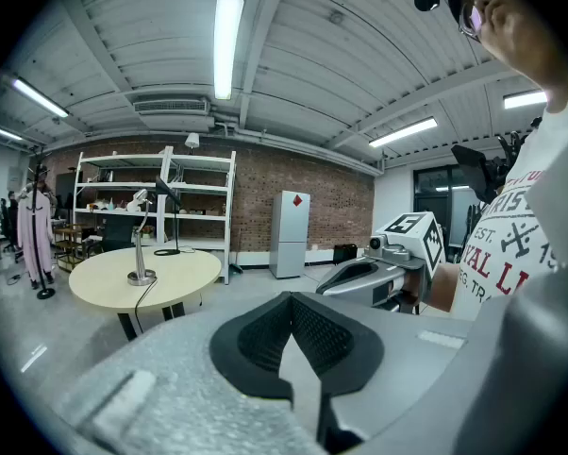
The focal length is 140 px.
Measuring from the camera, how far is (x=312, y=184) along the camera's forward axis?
2959 mm

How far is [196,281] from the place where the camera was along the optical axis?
636mm

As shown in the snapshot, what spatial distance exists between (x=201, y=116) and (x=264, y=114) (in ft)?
3.41

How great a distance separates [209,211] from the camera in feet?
6.35

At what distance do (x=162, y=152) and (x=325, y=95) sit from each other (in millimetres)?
2416

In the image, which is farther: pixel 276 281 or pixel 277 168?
pixel 277 168

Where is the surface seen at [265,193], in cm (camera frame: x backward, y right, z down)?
(-267.2, -35.4, -64.4)

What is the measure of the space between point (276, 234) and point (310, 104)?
6.993ft

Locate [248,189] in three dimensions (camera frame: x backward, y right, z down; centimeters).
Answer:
(-256.3, -66.2, -71.3)

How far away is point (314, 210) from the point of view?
3032 mm

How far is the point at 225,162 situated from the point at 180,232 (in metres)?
1.47

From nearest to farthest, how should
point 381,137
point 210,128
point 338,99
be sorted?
point 338,99
point 381,137
point 210,128

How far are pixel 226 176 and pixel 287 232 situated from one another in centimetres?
146.1

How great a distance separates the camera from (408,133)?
1.42m

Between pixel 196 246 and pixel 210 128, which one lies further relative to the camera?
pixel 210 128

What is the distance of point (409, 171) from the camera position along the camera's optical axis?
8.412ft

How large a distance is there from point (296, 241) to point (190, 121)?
104.09 inches

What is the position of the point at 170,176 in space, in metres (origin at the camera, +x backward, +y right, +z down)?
(-2.013, -1.977, -0.864)

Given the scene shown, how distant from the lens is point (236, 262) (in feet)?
8.48

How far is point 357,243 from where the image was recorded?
3547mm

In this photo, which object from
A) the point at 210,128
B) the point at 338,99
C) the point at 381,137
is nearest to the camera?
the point at 338,99

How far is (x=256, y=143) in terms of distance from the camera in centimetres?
249.9

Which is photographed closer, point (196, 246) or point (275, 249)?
point (196, 246)
